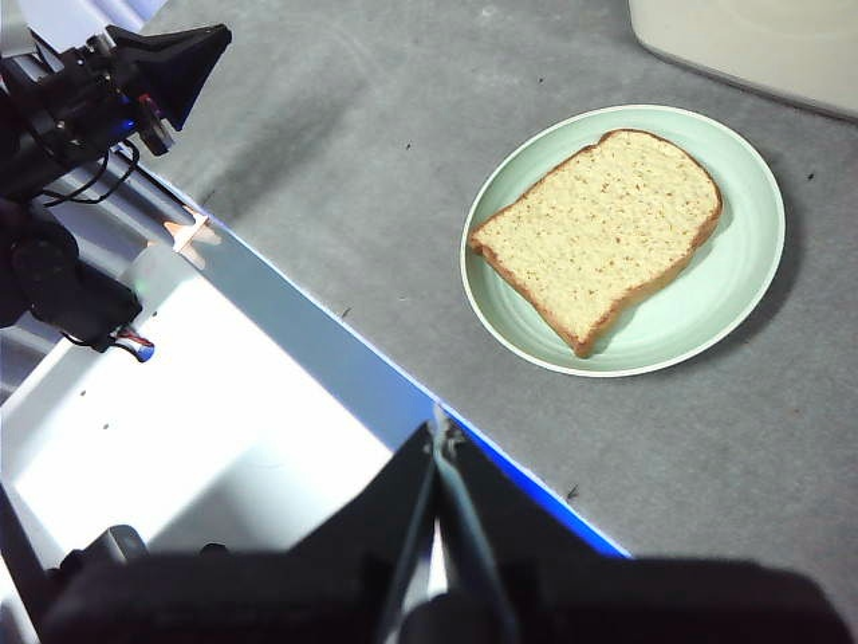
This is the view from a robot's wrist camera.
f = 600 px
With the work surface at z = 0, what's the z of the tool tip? To bring its tips level with the work surface, the hand must descend 24.4 centimeters.
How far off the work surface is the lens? The camera is 36.8 centimeters above the work surface.
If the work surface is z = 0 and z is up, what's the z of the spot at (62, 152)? Relative to the work surface, the height of the spot at (62, 152) is 16.1 centimeters.
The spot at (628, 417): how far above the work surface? The spot at (628, 417) is 0.0 centimeters above the work surface.
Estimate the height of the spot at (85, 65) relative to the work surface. Measured up from the work surface, the spot at (85, 65) is at 18.1 centimeters.
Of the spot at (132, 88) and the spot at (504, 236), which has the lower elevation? Of the spot at (132, 88) and the spot at (504, 236), the spot at (504, 236) is lower.
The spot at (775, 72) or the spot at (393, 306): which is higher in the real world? The one that's higher is the spot at (775, 72).
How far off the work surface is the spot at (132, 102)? Relative to the work surface, the height of the spot at (132, 102) is 15.3 centimeters.
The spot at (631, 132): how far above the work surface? The spot at (631, 132) is 2.1 centimeters above the work surface.
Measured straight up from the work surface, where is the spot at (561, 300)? Measured up from the work surface, the spot at (561, 300) is at 2.0 centimeters.
